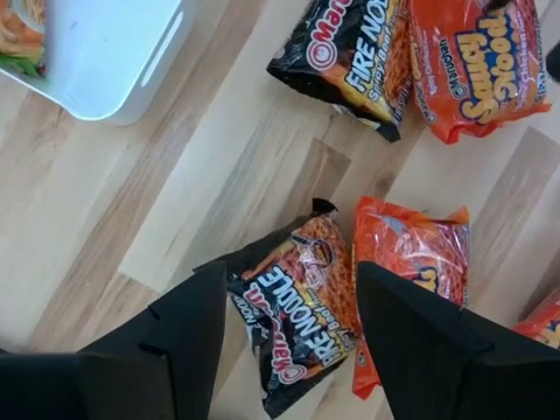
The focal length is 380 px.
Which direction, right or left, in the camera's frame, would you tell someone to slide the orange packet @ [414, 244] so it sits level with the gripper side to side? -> left
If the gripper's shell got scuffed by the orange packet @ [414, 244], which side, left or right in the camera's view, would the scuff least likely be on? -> left
